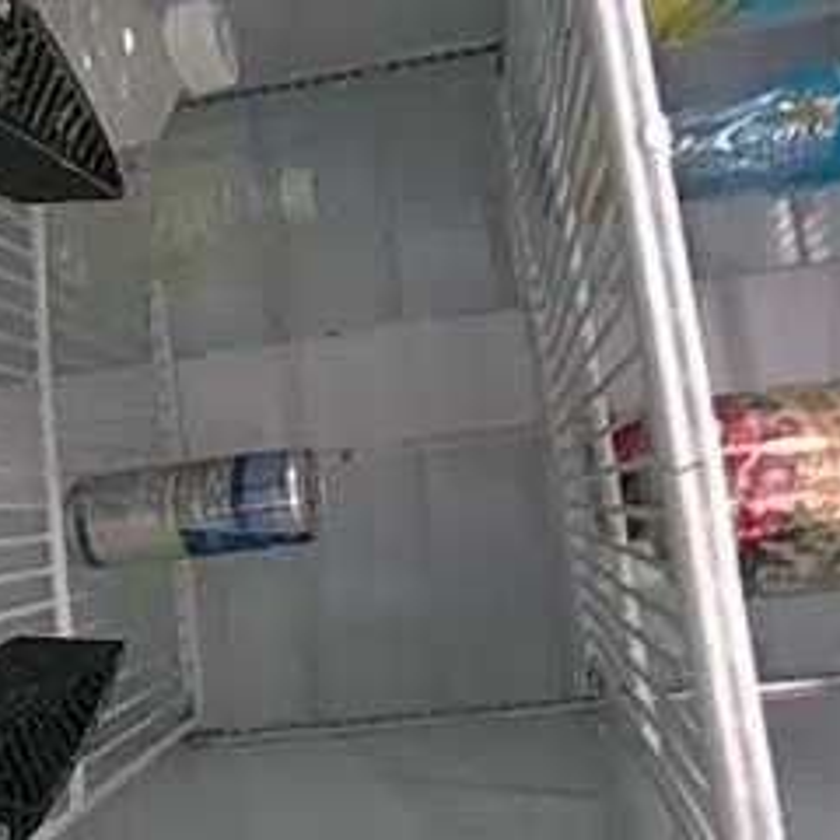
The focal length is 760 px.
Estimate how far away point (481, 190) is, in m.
0.574
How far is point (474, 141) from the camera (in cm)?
57.5
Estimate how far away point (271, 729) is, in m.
0.517
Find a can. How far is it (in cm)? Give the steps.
Location: (222, 505)
Endpoints: (67, 526), (324, 493)
Span in pixels = √((324 - 67)² + (526 - 493)²) = 259 px
True span ≈ 13.7 cm
Distance = focal length × true span / span in pixels = 760 × 13.7 / 259 = 40.2 cm
